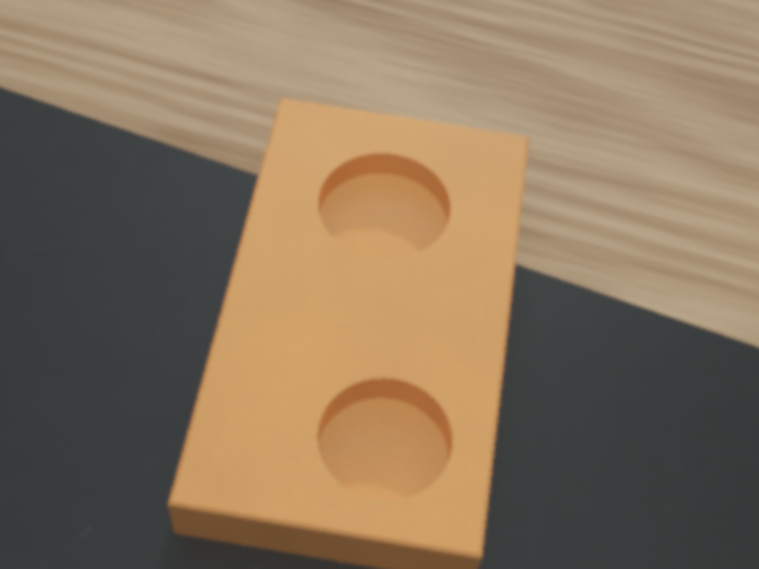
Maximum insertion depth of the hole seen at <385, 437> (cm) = 0.7
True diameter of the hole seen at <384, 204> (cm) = 2.5
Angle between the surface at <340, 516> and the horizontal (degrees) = 0
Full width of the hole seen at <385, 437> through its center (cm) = 2.2
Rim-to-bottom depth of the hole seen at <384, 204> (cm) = 0.6
